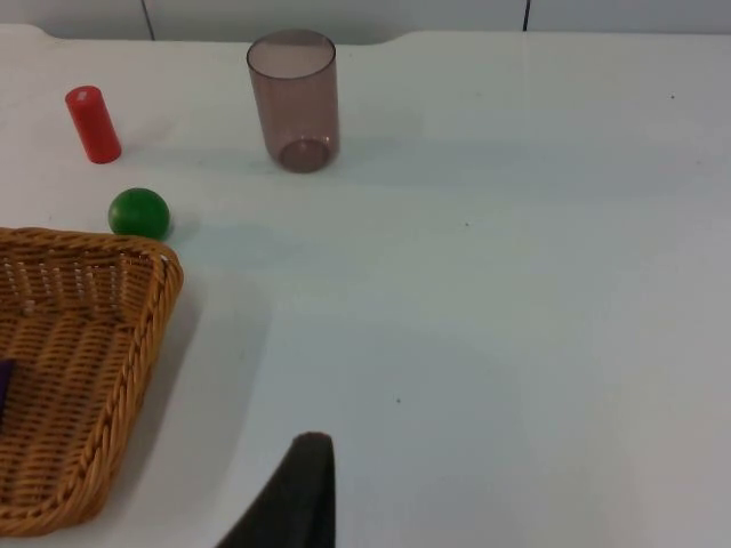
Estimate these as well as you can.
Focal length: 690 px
Say the depth of the ball at pixel (139, 215). Round it. Use a full sentence.
The distance from the camera to the ball at pixel (139, 215) is 21 inches.
The spot at pixel (193, 321) or the spot at pixel (607, 23), farther from camera? Use a full sentence.
In terms of distance to the camera, between the spot at pixel (193, 321) and the spot at pixel (607, 23) the larger belongs to the spot at pixel (607, 23).
Pick the farther one: the spot at pixel (75, 244) or the spot at pixel (85, 90). Use a full sentence.
Given the spot at pixel (75, 244) and the spot at pixel (85, 90), the farther one from the lens is the spot at pixel (85, 90).
Relative to the camera, is the spot at pixel (159, 451) nearer than the spot at pixel (634, 202)?
yes
Along the viewing direction, how far away is the spot at pixel (344, 312)? Round it. Use a full sentence.
The spot at pixel (344, 312) appears at a camera distance of 20 inches.
